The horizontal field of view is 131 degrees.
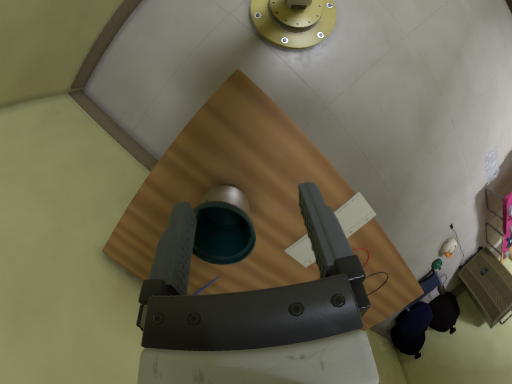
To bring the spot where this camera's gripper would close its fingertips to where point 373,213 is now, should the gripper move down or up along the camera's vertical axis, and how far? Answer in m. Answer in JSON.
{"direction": "down", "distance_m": 0.040}

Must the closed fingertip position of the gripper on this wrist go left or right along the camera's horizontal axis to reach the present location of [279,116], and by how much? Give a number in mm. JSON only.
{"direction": "right", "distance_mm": 46}

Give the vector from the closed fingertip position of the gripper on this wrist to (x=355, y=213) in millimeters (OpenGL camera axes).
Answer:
(214, -38, -304)

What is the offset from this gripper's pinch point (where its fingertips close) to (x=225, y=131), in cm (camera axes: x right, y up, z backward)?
(-4.5, 10.9, -23.9)

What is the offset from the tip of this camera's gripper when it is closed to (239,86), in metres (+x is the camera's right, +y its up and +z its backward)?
(-0.020, 0.178, -0.205)

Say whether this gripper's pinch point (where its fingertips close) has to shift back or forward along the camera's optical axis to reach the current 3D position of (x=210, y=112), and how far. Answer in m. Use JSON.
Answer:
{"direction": "forward", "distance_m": 0.225}

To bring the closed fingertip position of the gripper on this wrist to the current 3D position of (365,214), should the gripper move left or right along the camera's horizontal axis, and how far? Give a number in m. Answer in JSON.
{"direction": "right", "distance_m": 0.239}

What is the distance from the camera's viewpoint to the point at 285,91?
89.5cm

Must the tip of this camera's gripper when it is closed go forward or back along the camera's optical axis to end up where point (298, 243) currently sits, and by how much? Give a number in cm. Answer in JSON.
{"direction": "forward", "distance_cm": 33.8}

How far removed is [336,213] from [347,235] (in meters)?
0.069

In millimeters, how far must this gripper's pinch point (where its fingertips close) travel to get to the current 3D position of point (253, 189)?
287

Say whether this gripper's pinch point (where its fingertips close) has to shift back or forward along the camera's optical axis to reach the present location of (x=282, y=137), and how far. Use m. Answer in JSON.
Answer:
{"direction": "forward", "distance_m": 0.243}

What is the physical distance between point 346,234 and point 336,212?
0.067 metres

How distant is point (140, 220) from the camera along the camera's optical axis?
45.4 centimetres

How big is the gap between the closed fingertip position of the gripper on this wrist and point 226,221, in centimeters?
29.8

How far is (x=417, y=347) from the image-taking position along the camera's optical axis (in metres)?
1.429

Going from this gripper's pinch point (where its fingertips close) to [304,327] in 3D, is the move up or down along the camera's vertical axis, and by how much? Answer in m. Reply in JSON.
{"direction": "down", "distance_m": 0.032}

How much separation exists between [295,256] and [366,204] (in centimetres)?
19.4

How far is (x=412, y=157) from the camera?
39.64 inches

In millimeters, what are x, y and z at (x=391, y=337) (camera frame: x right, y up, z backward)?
(1486, -1596, -1771)
